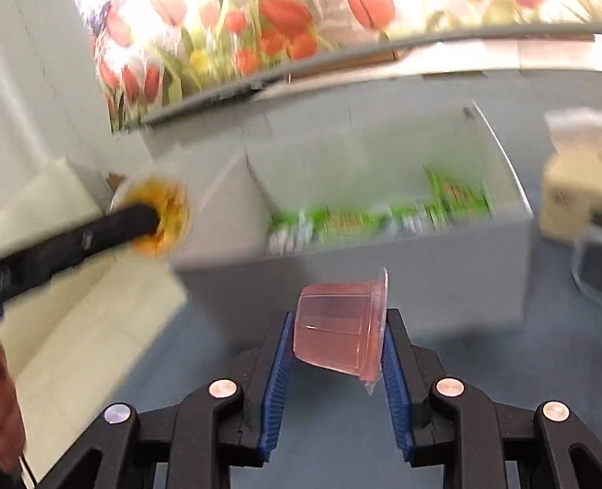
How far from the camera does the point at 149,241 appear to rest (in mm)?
169

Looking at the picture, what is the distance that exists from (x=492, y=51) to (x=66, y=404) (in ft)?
3.927

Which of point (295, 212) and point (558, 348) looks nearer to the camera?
point (558, 348)

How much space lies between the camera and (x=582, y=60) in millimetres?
318

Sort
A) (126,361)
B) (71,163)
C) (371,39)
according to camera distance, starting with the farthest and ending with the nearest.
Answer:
(71,163)
(126,361)
(371,39)

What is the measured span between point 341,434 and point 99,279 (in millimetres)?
1225

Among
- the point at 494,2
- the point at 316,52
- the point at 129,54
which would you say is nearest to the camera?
the point at 494,2

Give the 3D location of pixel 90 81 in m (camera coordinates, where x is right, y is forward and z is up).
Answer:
(-0.669, 0.884, 0.492)

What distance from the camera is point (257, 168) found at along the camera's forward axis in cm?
44.8

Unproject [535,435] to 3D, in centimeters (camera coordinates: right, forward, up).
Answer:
(5.1, 5.9, -4.4)

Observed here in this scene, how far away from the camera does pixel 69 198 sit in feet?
3.557

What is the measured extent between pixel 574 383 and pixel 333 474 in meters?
0.192

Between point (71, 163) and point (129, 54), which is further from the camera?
point (71, 163)

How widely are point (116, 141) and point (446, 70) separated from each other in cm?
103.0

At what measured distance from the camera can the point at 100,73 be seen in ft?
2.347

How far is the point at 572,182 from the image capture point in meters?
0.243

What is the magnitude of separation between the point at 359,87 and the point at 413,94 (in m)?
0.088

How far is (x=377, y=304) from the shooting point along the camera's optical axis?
114 mm

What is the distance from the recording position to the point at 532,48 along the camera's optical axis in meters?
0.397

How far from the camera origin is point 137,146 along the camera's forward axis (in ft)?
3.235

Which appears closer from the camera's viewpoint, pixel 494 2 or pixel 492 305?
pixel 492 305

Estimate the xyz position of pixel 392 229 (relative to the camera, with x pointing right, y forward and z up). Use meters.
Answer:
(0.100, 0.379, 0.016)

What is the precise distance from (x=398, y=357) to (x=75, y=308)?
1.321 m
